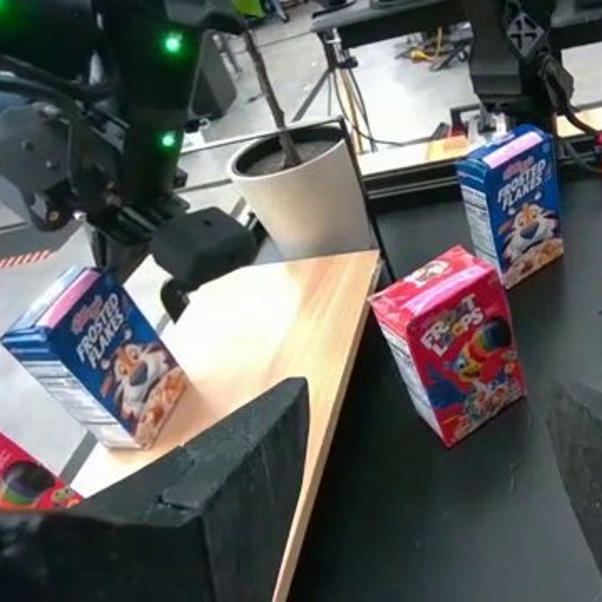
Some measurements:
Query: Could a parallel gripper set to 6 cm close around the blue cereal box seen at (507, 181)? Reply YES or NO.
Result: NO
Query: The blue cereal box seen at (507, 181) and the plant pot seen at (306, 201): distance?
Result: ~19.1 cm
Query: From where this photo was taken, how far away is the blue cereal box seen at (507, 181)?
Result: ~44.1 cm
